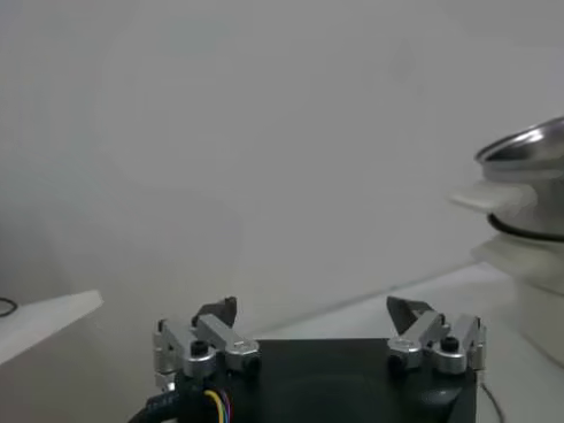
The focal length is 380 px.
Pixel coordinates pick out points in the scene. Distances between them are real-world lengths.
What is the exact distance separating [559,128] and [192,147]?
525 mm

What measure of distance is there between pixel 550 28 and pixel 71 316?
2.619 feet

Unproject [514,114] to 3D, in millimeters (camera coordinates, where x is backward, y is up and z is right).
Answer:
(-625, 163, 389)

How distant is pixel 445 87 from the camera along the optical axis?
24.43 inches

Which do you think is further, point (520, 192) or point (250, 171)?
point (250, 171)

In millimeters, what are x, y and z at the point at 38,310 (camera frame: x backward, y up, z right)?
(-448, -117, -288)

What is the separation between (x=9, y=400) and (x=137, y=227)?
1.455ft

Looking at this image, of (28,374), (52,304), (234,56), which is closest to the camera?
(52,304)

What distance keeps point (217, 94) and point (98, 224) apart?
309 millimetres

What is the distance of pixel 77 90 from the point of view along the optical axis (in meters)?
0.636

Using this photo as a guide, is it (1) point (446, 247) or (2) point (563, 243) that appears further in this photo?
(1) point (446, 247)

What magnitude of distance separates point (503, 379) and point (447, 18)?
1.750 ft

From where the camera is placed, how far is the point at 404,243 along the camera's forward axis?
663 mm

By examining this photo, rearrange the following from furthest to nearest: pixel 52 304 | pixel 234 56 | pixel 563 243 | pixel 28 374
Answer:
pixel 28 374
pixel 234 56
pixel 52 304
pixel 563 243

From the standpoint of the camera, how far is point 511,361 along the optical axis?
386 millimetres

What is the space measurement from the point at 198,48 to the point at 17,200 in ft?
1.348

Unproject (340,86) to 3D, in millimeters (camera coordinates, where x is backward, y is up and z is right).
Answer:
(-624, 205, 96)

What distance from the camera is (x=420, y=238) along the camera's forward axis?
0.661 metres

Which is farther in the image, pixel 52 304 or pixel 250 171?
pixel 250 171

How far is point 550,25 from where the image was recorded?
1.976 feet

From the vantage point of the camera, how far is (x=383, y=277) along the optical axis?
674 mm

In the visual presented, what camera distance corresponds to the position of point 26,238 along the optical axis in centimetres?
67.8

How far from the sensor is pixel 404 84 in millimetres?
621
